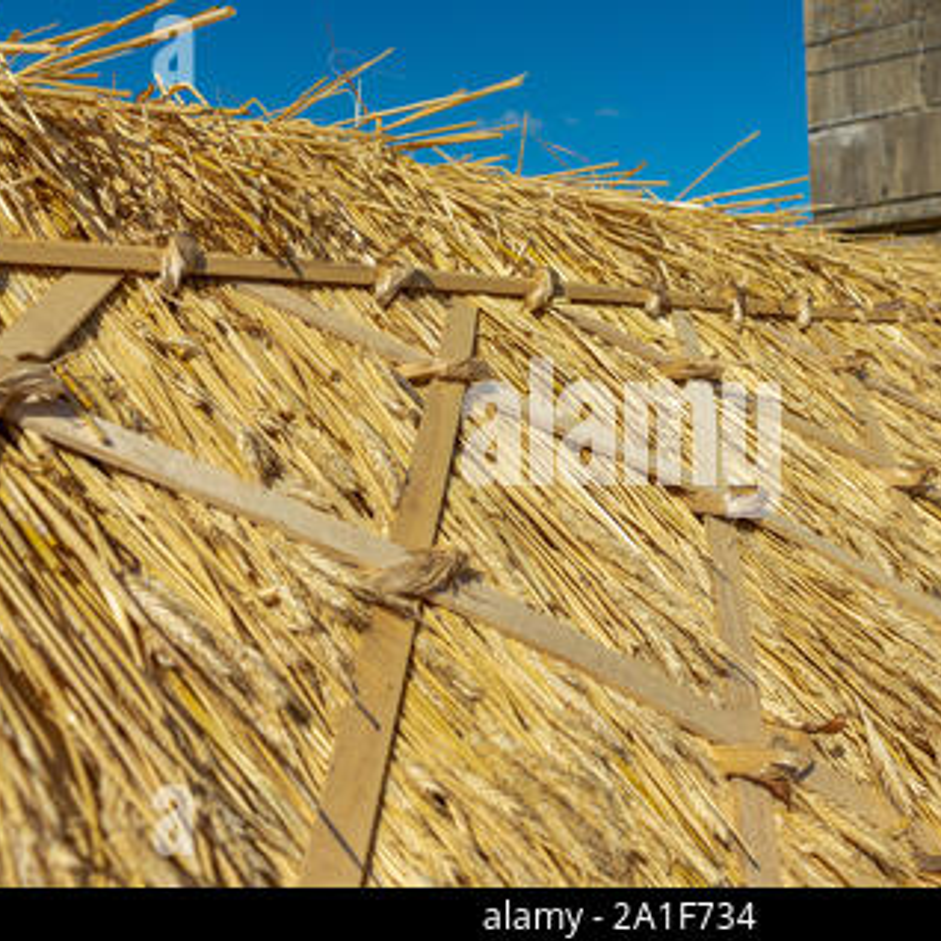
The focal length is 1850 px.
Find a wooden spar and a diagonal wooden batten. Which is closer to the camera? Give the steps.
Wooden spar: pixel (371, 557), depth ~ 130.2 cm
Diagonal wooden batten: pixel (785, 525), depth ~ 161.7 cm
Compare the depths: 130.2 < 161.7
Closer to the camera: wooden spar
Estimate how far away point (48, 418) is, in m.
1.252
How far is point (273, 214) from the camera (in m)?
1.569
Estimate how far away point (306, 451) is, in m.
1.379
